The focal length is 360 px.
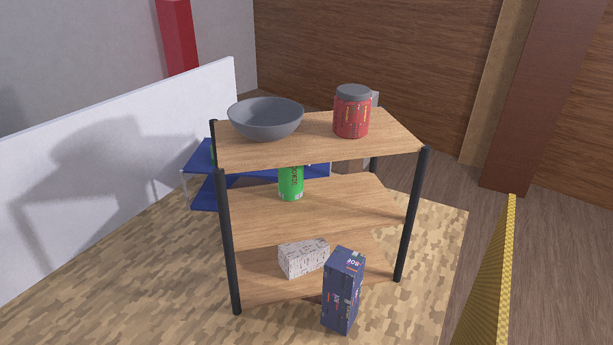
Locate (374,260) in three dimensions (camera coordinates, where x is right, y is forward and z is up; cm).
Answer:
(19.7, 104.2, -25.4)

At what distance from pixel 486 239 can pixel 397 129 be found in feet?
6.536

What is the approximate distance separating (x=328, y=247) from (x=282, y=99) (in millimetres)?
418

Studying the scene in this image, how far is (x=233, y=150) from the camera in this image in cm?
74.1

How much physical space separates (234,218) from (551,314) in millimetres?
1986

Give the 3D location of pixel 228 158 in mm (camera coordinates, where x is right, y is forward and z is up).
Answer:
(-155, 715, 28)

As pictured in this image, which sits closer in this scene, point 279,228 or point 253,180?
point 279,228

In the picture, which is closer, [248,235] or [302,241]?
[248,235]

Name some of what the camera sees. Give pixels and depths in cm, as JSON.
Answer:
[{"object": "can", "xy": [291, 183], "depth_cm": 90.0}, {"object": "jar", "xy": [351, 111], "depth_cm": 75.3}, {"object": "box", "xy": [302, 257], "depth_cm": 95.2}]

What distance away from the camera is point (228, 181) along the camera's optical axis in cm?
137.4

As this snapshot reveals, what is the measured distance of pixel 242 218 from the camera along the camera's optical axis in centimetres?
87.6

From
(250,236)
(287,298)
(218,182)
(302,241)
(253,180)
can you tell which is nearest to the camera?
(218,182)

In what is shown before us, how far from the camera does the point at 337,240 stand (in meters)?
1.109

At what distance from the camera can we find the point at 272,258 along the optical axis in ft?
3.416

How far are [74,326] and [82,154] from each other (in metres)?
0.438

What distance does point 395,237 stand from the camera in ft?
3.738

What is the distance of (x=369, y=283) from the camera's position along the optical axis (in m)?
0.975

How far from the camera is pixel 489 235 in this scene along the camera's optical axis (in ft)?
8.223
